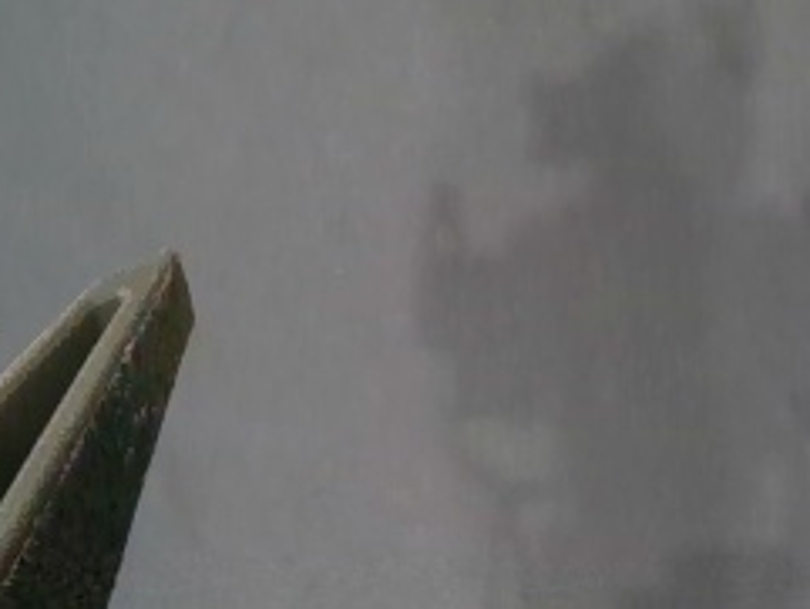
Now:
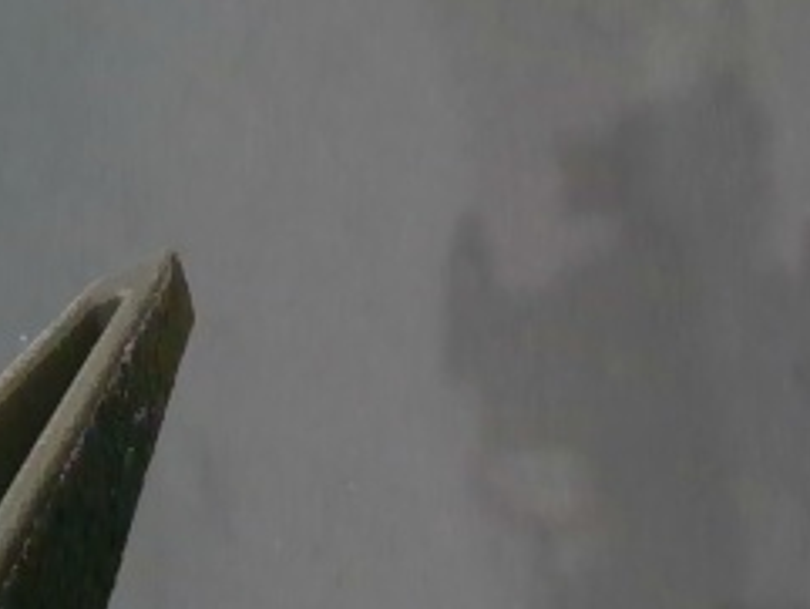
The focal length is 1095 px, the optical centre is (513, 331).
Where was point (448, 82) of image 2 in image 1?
[441, 84]
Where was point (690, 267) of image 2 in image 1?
[688, 288]
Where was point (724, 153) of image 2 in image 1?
[729, 172]
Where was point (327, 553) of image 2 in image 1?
[299, 563]
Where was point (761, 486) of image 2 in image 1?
[749, 514]
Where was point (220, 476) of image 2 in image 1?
[188, 481]
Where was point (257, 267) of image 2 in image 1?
[232, 268]
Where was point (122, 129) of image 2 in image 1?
[92, 117]
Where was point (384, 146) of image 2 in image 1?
[371, 148]
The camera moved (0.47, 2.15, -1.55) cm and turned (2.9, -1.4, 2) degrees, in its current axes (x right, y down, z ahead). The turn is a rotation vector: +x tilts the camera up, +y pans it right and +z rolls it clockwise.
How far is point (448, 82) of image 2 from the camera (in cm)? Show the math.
Match in image 1: (441, 84)
Lens distortion: small
Without the rotation = (441, 84) rotated by (-2.9, 1.4, -2) degrees = (461, 144)
Disparity in y = 144 - 82 = 62 px
Pixels from centre = 144 - 331 = -187 px
Depth = (focal length × move down - pixels from centre × move ahead) / disparity = (1095 × 2.15 - (-187) × (-1.55)) / 62 = (2354.25 - 289.85) / 62 = 2064.4 / 62 = 33.3 cm
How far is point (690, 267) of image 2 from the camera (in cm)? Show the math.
Match in image 1: (688, 288)
Lens distortion: small
Without the rotation = (688, 288) rotated by (-2.9, 1.4, -2) degrees = (715, 337)
Disparity in y = 337 - 267 = 70 px
Pixels from centre = 337 - 331 = 6 px
Depth = (focal length × move down - pixels from centre × move ahead) / disparity = (1095 × 2.15 - 6 × (-1.55)) / 70 = (2354.25 - (-9.3)) / 70 = 2363.55 / 70 = 33.8 cm
